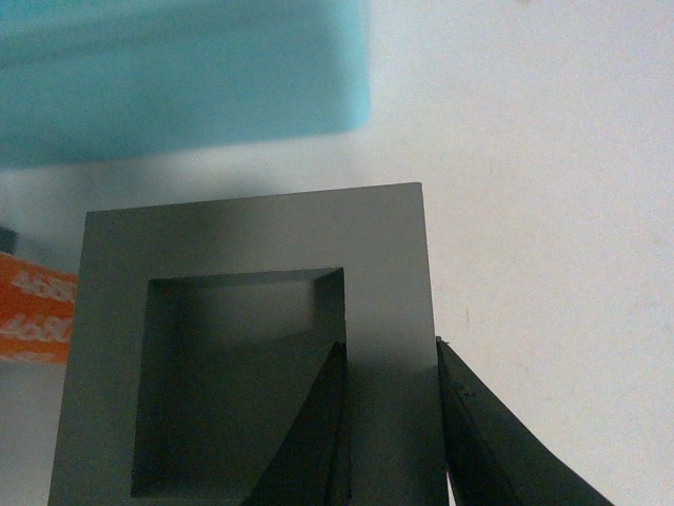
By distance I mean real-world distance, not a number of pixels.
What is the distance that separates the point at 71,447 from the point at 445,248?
0.168 meters

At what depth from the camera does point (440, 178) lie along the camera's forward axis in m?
0.220

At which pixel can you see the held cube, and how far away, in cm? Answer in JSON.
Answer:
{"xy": [27, 317], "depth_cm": 17.2}

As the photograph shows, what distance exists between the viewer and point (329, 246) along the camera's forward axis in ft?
0.319

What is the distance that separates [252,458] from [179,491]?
0.058ft

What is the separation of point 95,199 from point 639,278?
0.933ft

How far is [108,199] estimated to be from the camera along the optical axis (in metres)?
0.240

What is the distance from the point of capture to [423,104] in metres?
0.236

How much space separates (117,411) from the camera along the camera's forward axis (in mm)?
95

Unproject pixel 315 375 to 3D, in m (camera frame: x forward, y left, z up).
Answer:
(0.105, 0.006, -0.029)

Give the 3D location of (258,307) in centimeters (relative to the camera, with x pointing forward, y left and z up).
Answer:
(11.1, 2.1, -1.3)

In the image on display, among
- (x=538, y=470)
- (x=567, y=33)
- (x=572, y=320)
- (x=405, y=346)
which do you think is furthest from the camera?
(x=567, y=33)

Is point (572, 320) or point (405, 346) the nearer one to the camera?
point (405, 346)

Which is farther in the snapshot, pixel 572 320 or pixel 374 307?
pixel 572 320

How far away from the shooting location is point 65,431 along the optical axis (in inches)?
3.73

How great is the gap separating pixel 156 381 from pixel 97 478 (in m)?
0.023

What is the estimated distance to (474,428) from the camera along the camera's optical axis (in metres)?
0.071

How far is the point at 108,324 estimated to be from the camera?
100mm
